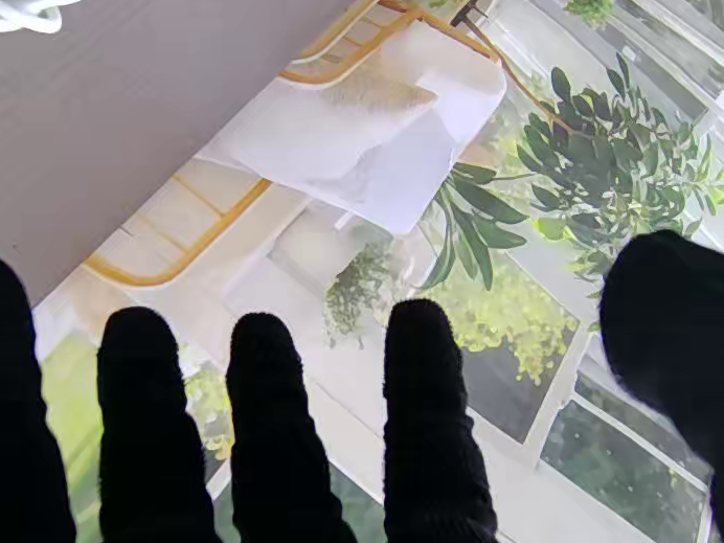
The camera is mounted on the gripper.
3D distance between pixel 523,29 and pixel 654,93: 7.8 in.
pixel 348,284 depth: 22.1 in.
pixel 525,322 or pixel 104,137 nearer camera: Pixel 104,137.
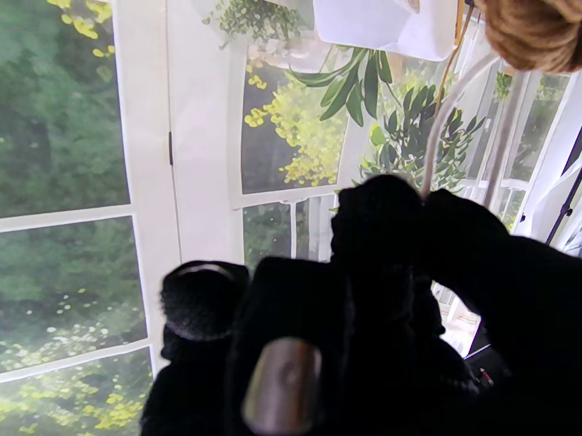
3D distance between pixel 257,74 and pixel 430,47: 12.4 in.
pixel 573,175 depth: 46.0 in.
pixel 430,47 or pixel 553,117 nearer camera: Pixel 430,47.
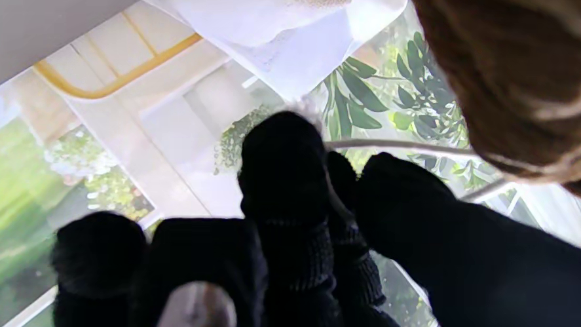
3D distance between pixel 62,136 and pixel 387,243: 16.4 in.
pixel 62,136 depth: 15.2 in.
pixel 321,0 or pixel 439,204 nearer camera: Pixel 439,204.
